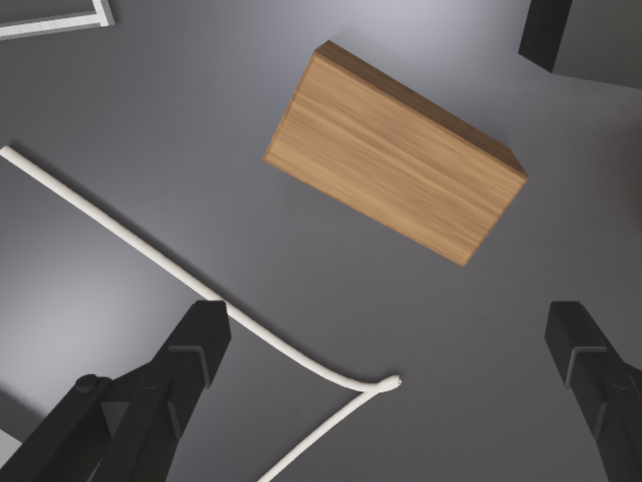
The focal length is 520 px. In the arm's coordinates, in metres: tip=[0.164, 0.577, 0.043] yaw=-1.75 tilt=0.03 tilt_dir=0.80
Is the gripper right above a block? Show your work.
Block: at (394, 155)
Going straight down, the gripper lands at: (393, 208)
Offset right in the image ≈ 0.001 m
Offset up in the image ≈ 0.036 m
Image right, in the arm's axes = (cos(yaw), sin(yaw)) = (cos(-1.75), sin(-1.75)) = (-0.178, -0.984)
Image up, in the arm's axes = (-sin(yaw), cos(yaw)) = (0.984, -0.178)
Move = offset right · image right + offset up · image up = 0.001 · (-0.178, -0.984) + 0.036 · (0.984, -0.178) = (0.035, -0.007) m
New position = tip + move = (0.164, 0.577) + (0.035, -0.007) = (0.199, 0.570) m
Distance to move = √(0.035² + (-0.007)²) = 0.036 m
Lined up (within 0.02 m)? 0.036 ≥ 0.02, so no
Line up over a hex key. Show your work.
Hex key: at (42, 24)
Going straight down, the gripper lands at: (393, 208)
Offset right in the image ≈ -0.132 m
Offset up in the image ≈ 0.075 m
Image right, in the arm's axes = (cos(yaw), sin(yaw)) = (cos(-1.75), sin(-1.75)) = (-0.178, -0.984)
Image up, in the arm's axes = (-sin(yaw), cos(yaw)) = (0.984, -0.178)
Move = offset right · image right + offset up · image up = -0.132 · (-0.178, -0.984) + 0.075 · (0.984, -0.178) = (0.097, 0.117) m
New position = tip + move = (0.164, 0.577) + (0.097, 0.117) = (0.261, 0.694) m
Distance to move = √(0.097² + 0.117²) = 0.152 m
Lined up before moving (within 0.02 m)? 0.152 ≥ 0.02, so no
